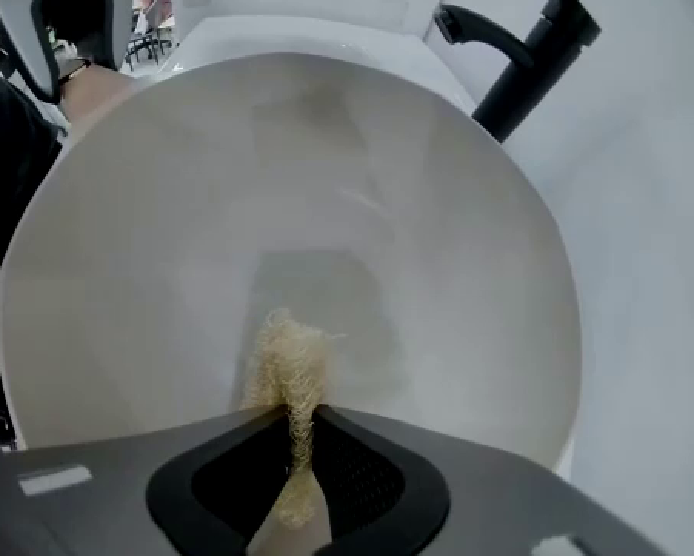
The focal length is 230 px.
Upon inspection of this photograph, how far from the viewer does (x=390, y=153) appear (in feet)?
0.599

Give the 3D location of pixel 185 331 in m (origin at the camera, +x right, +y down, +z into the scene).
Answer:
(-0.102, 0.034, 0.124)

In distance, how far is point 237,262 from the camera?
14.8 centimetres

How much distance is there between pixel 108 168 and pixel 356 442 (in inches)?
9.45

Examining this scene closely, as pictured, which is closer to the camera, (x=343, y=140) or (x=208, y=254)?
(x=208, y=254)

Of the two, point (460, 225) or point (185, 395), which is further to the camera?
point (460, 225)

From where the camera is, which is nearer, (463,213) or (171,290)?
(171,290)

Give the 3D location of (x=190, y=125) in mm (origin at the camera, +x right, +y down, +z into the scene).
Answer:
(-110, -116, 132)

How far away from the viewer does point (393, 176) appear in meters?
0.189

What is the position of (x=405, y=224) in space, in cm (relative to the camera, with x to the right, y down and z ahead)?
(4.8, -4.4, 19.1)

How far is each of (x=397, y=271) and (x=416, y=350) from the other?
59mm

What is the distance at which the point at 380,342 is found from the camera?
0.512 feet

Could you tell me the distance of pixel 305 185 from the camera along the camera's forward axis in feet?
0.595

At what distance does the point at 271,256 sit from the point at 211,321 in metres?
0.061

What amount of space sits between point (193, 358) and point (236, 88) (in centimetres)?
19.2

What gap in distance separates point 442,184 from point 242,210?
0.508 feet

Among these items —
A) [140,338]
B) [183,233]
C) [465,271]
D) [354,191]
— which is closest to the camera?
[140,338]

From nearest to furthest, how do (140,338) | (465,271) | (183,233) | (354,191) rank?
(140,338), (183,233), (465,271), (354,191)

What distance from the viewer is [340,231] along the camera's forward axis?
18.4cm

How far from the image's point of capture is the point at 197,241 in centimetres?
14.1

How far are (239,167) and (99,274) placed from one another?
0.135m

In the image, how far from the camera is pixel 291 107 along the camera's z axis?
6.21 inches

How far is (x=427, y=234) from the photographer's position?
0.611 ft
